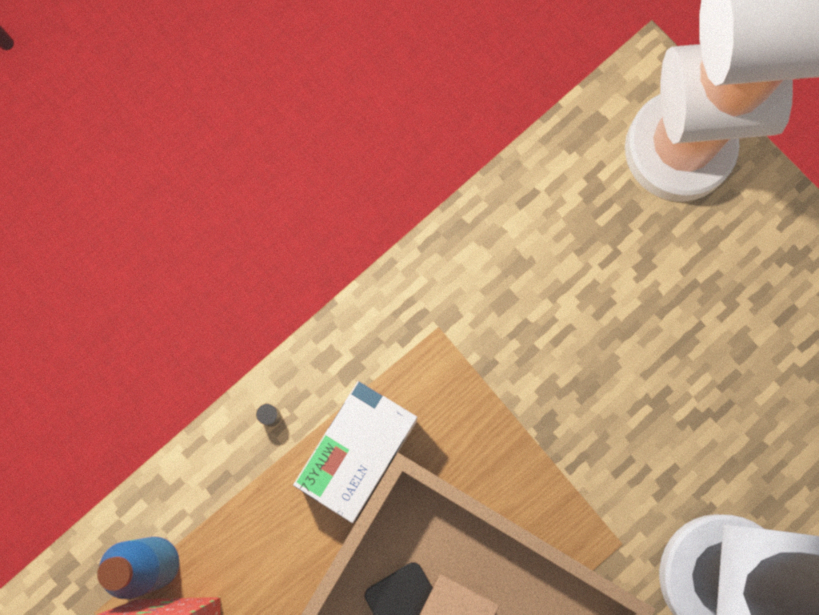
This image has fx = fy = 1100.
Estimate how far from the lens the cylinder near [268, 415] is. Answer: 1.170 m
Estimate how far from the lens the box near [356, 452] is. Answer: 1.129 m
Estimate how far from the lens the bottle near [137, 567] is. Answer: 1.045 m
